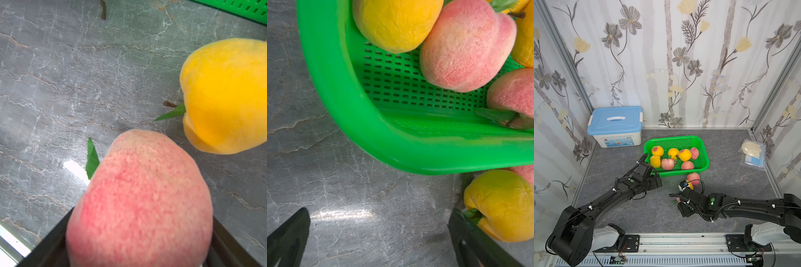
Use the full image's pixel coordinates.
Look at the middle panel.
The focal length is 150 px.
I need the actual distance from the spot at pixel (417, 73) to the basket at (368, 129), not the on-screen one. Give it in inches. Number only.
5.5
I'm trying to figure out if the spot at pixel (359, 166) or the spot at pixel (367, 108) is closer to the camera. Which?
spot at pixel (367, 108)
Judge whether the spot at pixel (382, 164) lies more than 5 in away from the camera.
Yes
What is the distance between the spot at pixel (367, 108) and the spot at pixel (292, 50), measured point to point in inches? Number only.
4.5
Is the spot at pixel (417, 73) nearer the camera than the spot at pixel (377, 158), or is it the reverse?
spot at pixel (377, 158)
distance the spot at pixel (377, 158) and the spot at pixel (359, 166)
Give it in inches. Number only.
3.9
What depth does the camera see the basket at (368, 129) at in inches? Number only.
2.4
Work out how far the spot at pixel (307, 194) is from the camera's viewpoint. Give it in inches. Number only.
5.0
